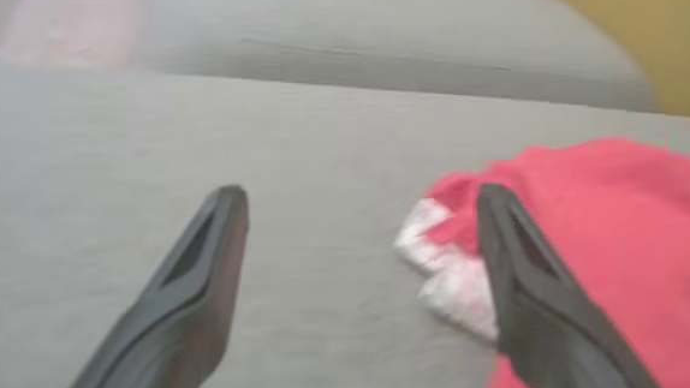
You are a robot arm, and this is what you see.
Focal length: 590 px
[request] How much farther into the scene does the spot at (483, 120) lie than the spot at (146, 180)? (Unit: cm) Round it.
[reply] 13 centimeters.
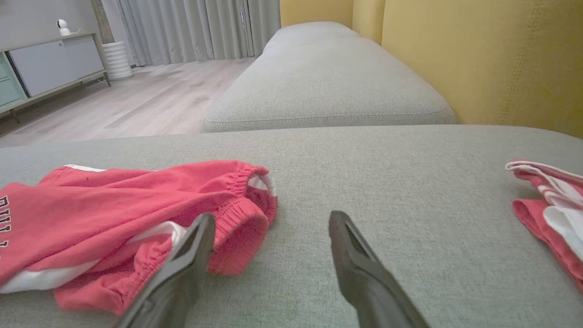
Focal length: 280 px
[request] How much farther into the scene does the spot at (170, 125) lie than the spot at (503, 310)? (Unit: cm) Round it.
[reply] 147 centimeters.
